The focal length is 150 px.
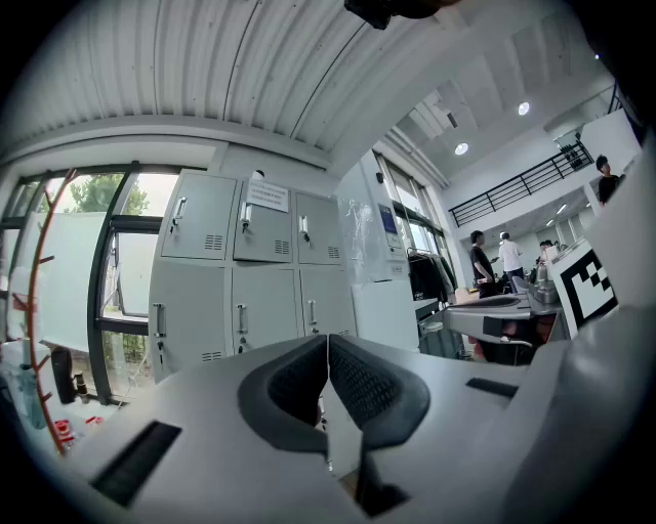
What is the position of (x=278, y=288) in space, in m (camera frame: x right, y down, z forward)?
(-0.206, 0.125, 0.644)

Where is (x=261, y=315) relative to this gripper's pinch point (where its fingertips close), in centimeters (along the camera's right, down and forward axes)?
(-26.4, 17.3, 46.2)

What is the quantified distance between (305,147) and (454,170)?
6.799 m

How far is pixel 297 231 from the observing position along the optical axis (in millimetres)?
783

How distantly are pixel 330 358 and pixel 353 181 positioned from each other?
2329mm

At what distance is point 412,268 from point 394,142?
4046 millimetres

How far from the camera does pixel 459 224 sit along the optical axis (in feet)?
16.971

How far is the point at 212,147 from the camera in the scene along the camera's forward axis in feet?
3.577

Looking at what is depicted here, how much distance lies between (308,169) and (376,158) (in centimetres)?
301.5

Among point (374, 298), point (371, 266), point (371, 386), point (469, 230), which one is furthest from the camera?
point (469, 230)

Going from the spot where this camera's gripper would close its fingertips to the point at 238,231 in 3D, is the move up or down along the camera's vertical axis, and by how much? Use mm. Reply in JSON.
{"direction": "up", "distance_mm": 167}

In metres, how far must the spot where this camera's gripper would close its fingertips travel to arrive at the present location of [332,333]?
0.674

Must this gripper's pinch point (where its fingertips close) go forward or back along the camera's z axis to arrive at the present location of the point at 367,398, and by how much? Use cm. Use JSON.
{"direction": "back", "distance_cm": 4.6}

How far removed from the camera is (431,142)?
3844 mm

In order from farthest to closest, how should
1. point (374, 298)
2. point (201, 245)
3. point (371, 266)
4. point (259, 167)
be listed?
point (259, 167) > point (371, 266) > point (374, 298) > point (201, 245)

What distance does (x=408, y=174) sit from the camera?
4.731 meters

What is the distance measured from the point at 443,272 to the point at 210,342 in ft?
8.760

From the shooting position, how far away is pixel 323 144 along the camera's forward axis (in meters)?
1.676

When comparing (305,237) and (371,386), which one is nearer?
(371,386)

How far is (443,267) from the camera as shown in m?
2.069

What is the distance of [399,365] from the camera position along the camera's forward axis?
62mm

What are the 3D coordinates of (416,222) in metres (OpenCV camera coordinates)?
(2.358, -0.954, 3.666)

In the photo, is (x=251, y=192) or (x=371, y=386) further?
(x=251, y=192)

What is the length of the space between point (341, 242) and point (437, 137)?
5899mm

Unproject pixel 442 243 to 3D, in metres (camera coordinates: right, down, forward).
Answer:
(3.844, -0.530, 4.438)

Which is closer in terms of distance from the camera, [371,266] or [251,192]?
[251,192]

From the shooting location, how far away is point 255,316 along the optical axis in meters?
0.558
